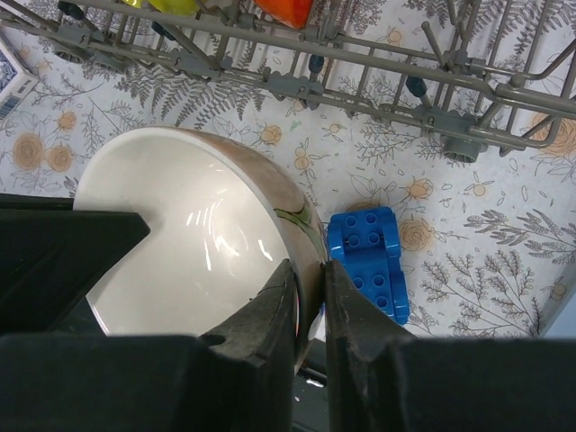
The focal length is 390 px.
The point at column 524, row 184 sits 30 cm from the camera.
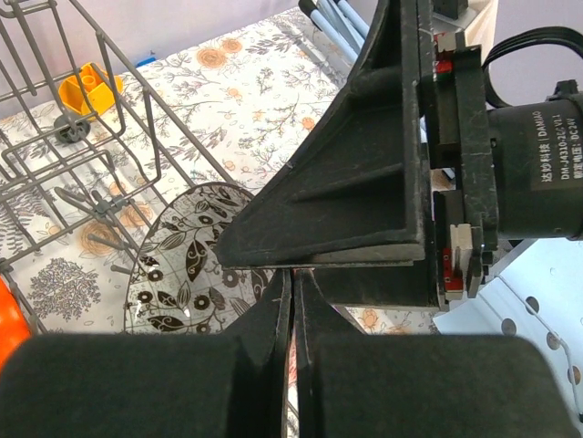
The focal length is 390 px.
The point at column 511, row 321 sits 40 cm from the camera.
